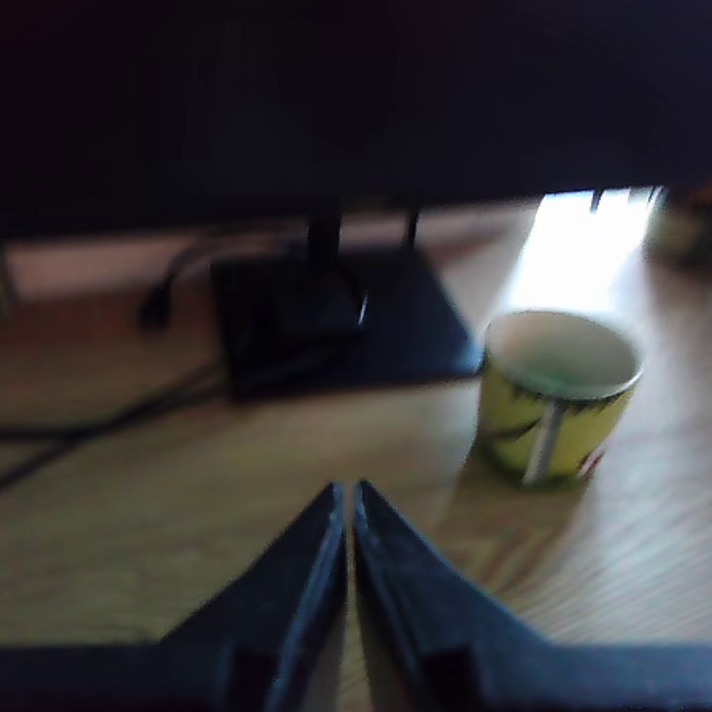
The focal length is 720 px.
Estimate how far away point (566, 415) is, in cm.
36.9
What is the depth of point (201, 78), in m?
0.386
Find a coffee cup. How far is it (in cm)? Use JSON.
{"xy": [557, 399], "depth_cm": 36.5}
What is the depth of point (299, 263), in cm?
56.8
